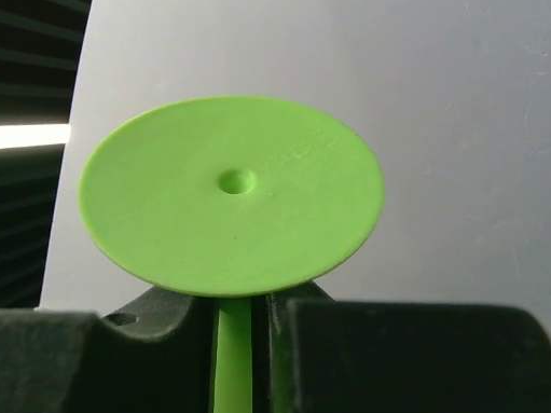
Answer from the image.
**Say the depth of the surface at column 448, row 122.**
approximately 51 centimeters

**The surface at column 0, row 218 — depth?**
approximately 202 centimeters

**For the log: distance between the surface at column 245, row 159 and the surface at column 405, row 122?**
approximately 46 centimeters

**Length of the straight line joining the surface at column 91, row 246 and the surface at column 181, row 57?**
approximately 34 centimeters

